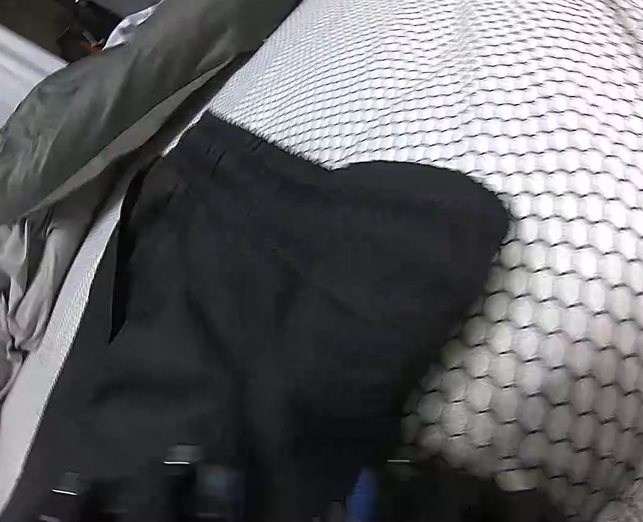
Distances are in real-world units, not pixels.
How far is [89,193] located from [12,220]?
20.7 cm

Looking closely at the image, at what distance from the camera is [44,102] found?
652mm

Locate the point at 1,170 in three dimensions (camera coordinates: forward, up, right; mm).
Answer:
(593, 226, -711)

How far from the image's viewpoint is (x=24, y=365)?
71.9 centimetres

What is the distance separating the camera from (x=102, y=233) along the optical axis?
0.606 meters

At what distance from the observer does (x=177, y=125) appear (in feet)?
1.803

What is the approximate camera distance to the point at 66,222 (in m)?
0.662

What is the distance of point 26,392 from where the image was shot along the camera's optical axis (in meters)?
0.614

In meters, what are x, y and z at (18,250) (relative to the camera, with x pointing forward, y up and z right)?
(0.643, 0.038, -0.684)

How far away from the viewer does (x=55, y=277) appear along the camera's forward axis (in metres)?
0.672

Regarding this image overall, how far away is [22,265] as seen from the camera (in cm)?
64.0

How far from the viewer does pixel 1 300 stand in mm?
659

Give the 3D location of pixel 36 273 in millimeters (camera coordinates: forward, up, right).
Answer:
(672, -17, -648)
